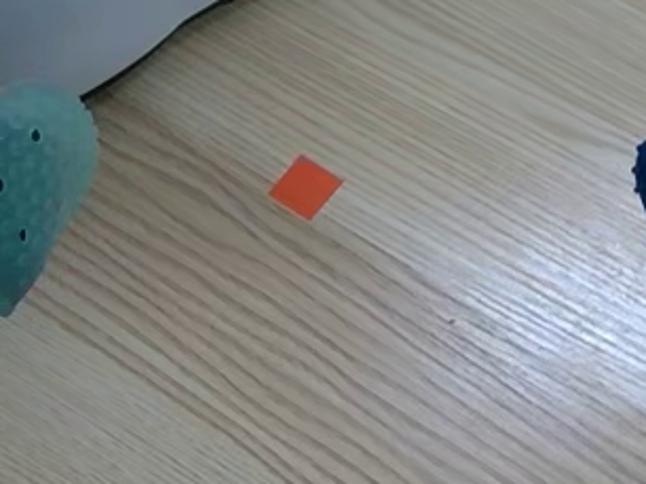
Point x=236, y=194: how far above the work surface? It's 0.0 cm up.
